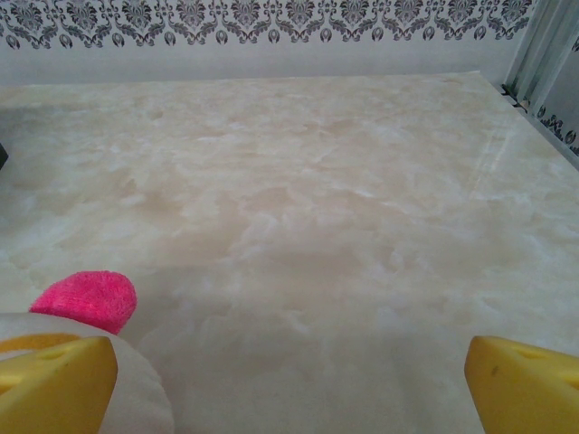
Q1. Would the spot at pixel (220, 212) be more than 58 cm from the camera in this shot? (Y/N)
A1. N

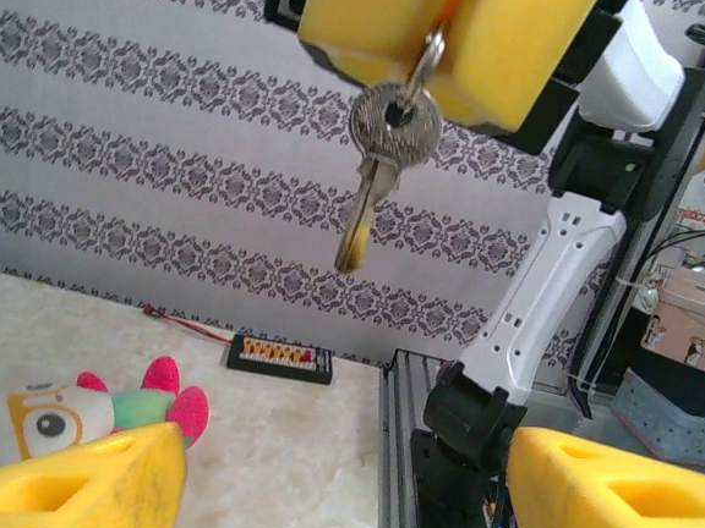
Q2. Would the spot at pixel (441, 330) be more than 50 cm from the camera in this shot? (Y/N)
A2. Y

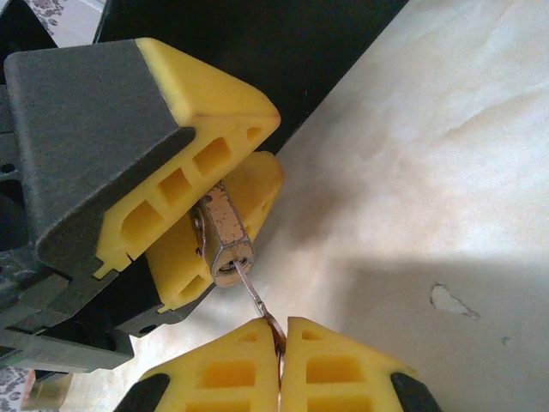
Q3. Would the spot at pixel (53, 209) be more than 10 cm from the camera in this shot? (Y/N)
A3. N

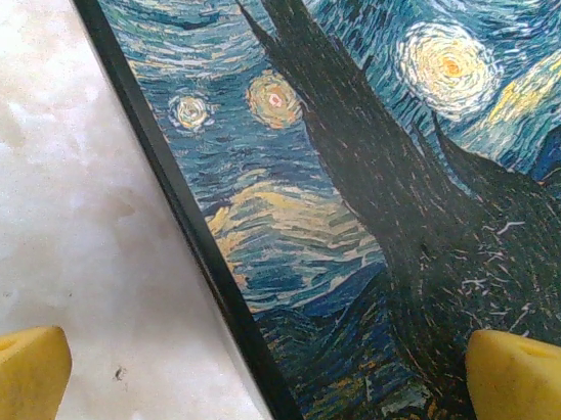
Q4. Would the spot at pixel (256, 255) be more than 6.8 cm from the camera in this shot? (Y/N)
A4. Y

